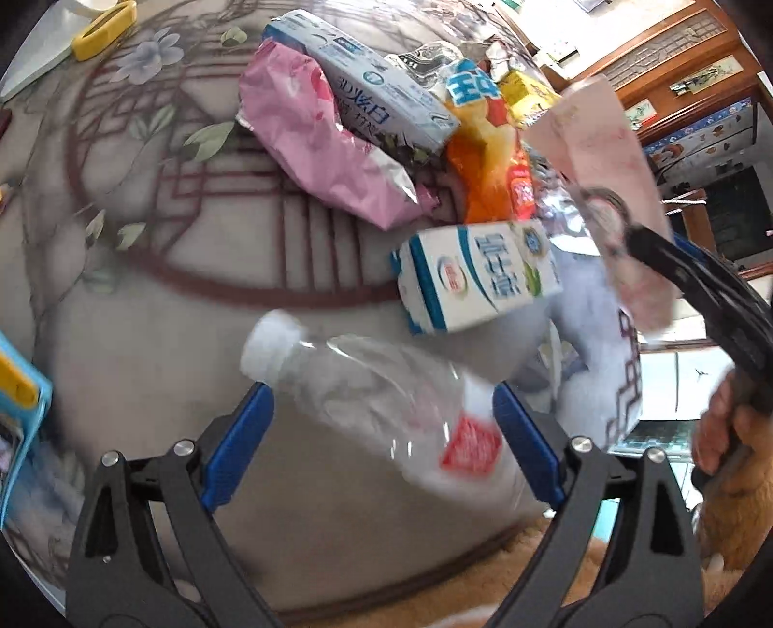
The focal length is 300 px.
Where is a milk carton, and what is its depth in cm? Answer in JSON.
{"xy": [463, 276], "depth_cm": 15.0}
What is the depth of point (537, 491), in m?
0.07
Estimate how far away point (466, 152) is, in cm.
18.2
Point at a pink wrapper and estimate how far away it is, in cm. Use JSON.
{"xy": [288, 105], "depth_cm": 12.8}
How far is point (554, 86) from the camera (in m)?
1.81
